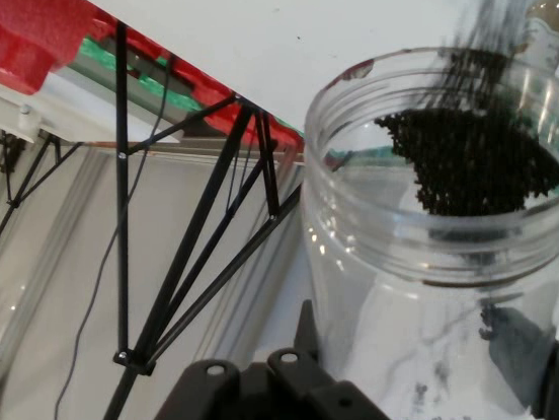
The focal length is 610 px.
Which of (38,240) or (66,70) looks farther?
(38,240)

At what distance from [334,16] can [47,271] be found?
2.877 metres

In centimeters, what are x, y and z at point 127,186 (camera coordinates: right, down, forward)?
(-23.1, -3.6, 93.8)

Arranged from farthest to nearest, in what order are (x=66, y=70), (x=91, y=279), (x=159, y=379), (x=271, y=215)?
(x=91, y=279) → (x=159, y=379) → (x=66, y=70) → (x=271, y=215)

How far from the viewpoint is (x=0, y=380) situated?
3.060 metres

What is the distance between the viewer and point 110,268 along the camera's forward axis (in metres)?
2.360

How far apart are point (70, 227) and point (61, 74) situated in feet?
6.142

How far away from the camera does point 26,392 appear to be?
8.788 feet

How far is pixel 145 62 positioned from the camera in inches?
41.29

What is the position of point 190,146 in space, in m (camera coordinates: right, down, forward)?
(-0.250, -0.179, 1.742)

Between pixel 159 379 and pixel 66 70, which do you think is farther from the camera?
pixel 159 379

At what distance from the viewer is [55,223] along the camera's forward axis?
321.9 centimetres

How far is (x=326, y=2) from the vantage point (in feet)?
1.523

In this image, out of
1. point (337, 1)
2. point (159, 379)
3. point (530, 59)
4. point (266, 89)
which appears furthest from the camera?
point (159, 379)

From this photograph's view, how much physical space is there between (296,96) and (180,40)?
145 millimetres

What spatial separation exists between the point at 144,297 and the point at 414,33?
1505mm

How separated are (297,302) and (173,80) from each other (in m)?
0.451

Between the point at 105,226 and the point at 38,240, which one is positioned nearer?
the point at 105,226

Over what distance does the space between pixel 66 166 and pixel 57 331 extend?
3.705 ft

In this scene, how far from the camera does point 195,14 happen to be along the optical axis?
1.992ft

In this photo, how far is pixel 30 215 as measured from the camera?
3629 millimetres

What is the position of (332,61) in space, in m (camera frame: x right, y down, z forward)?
(0.049, -0.137, 0.566)

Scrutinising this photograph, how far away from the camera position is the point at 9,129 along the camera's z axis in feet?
7.215
